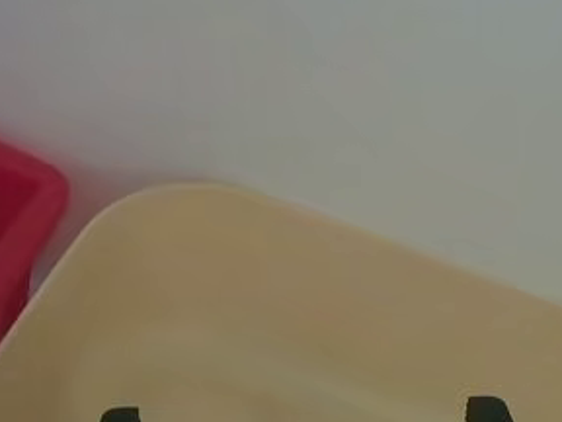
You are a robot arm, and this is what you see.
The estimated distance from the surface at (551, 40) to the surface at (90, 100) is 15.8 cm.
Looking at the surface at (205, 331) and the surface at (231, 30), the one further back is the surface at (205, 331).
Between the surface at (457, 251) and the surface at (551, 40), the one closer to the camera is the surface at (551, 40).
